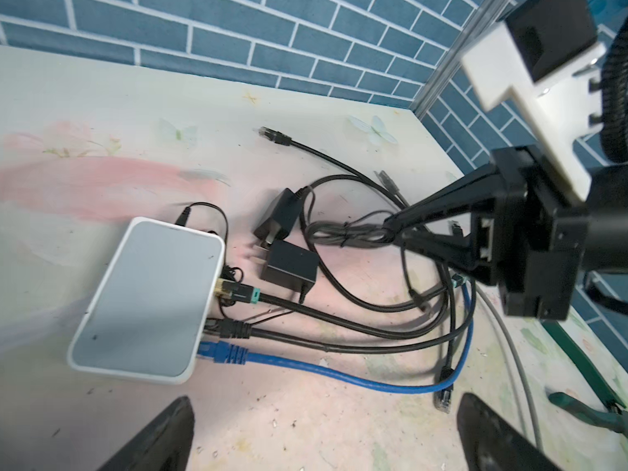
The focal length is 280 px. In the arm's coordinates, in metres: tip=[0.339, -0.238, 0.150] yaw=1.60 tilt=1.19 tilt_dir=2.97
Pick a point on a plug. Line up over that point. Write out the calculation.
Plug: pixel (280, 217)
Spot straight below the gripper: (231, 449)
Offset right in the image ~ 0.006 m
Offset up in the image ~ 0.179 m
Image right, in the arm's axes = (cos(yaw), sin(yaw)) = (cos(1.60), sin(1.60)) = (-0.029, 1.000)
Image up, in the arm's axes = (-sin(yaw), cos(yaw)) = (-1.000, -0.029)
Move = offset right * image right + offset up * image up = 0.006 * (-0.029, 1.000) + 0.179 * (-1.000, -0.029) = (-0.179, 0.001) m
Target = tip + move = (0.339, -0.238) + (-0.179, 0.001) = (0.160, -0.237) m
Length of the move = sqrt((-0.179)**2 + 0.001**2) = 0.179 m
Already lined up (within 0.02 m)? 0.179 >= 0.02, so no
